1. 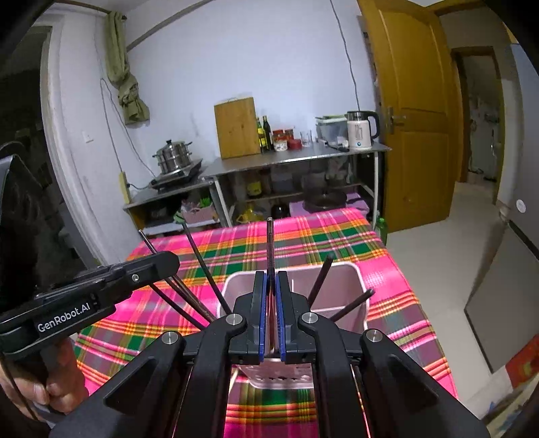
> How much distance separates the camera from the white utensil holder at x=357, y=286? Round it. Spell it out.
twenty centimetres
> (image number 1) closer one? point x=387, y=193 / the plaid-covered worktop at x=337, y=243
the plaid-covered worktop at x=337, y=243
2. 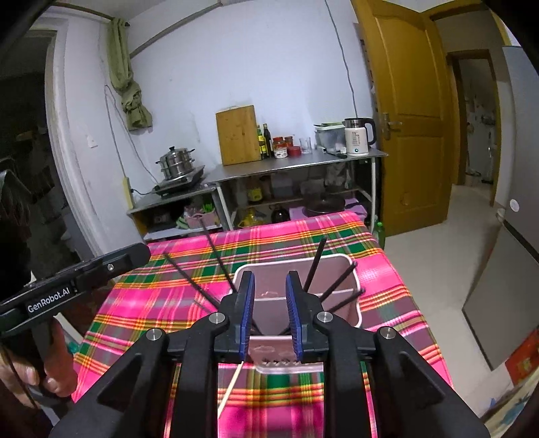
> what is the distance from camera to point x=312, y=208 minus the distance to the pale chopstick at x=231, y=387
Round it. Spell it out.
one hundred nineteen centimetres
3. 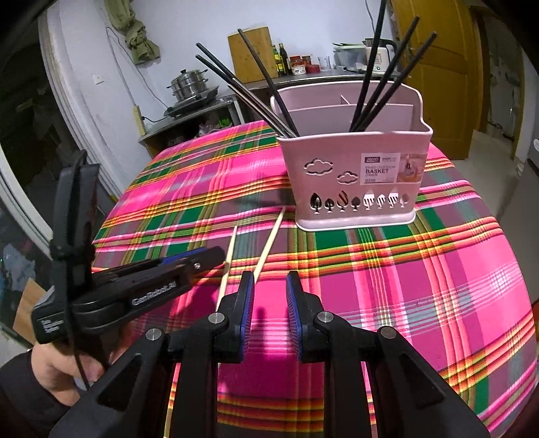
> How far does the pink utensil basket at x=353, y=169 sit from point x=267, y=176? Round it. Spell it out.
eighteen centimetres
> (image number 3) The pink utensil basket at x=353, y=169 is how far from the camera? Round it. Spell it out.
seventeen centimetres
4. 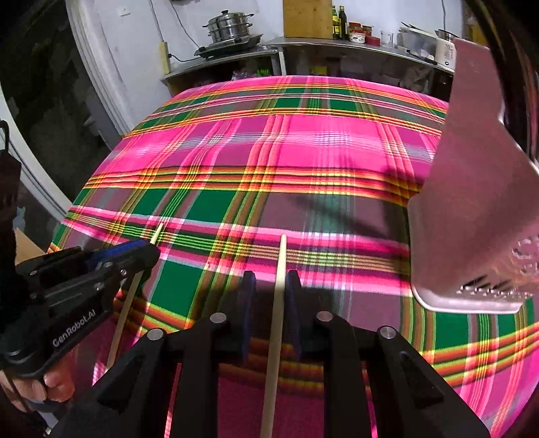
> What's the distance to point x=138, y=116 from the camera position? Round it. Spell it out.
ninety-one centimetres
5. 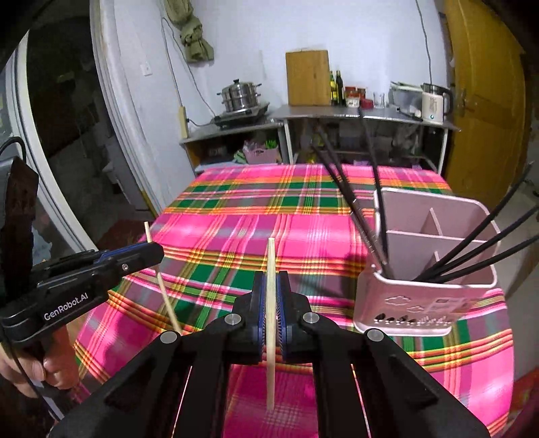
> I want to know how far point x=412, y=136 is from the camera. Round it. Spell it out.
one hundred fourteen centimetres
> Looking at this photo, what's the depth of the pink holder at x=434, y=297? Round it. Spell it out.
fourteen centimetres
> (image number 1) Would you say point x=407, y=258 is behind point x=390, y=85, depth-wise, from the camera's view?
yes
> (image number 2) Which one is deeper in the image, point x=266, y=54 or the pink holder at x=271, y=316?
point x=266, y=54
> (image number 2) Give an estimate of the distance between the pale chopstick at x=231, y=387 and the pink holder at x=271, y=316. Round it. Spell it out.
fourteen centimetres
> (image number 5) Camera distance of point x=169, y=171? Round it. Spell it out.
one hundred twenty-eight centimetres
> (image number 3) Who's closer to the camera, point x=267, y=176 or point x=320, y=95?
point x=320, y=95
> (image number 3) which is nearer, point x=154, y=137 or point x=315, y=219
point x=315, y=219
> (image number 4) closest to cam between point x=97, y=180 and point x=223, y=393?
point x=223, y=393
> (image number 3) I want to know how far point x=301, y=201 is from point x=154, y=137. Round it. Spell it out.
one hundred fifty-three centimetres
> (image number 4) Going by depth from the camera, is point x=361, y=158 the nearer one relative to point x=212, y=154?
yes
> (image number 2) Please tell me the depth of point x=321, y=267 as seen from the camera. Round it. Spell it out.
twenty-seven centimetres
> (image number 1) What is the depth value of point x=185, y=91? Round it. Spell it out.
one hundred twenty-nine centimetres
